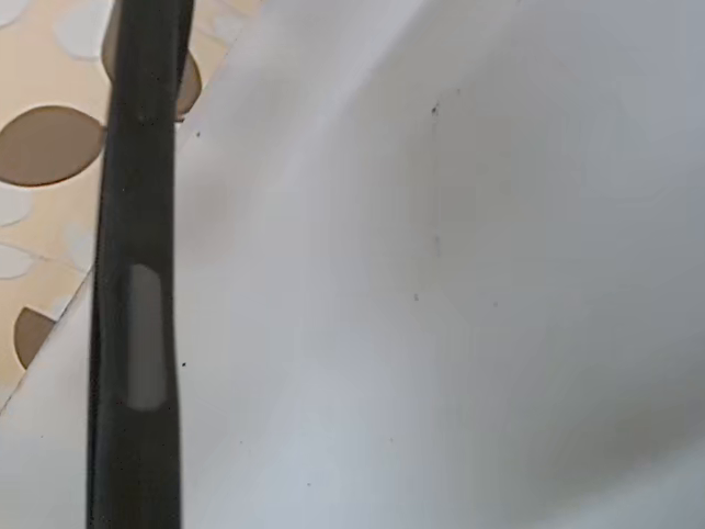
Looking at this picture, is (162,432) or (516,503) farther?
(516,503)

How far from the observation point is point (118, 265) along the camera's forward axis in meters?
0.095

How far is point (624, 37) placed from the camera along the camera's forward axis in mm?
217

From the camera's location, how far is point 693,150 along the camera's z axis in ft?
0.623

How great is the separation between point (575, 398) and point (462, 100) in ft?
0.359

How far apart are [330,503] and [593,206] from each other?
115 mm

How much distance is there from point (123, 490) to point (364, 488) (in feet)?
0.528

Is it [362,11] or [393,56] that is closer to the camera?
[393,56]

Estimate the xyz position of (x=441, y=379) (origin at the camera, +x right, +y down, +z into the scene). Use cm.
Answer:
(2.2, 3.0, 22.5)

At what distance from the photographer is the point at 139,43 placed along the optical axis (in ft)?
0.367

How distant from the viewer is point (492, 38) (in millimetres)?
262

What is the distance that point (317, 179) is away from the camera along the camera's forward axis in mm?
329

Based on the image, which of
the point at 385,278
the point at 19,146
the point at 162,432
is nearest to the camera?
the point at 162,432

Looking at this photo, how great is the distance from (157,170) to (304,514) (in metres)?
0.177

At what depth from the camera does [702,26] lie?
19.9cm

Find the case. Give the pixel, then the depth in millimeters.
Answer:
(137, 273), 95 millimeters

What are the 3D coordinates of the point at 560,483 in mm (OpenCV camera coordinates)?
(43, 45, 187)

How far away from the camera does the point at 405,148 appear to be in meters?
0.281
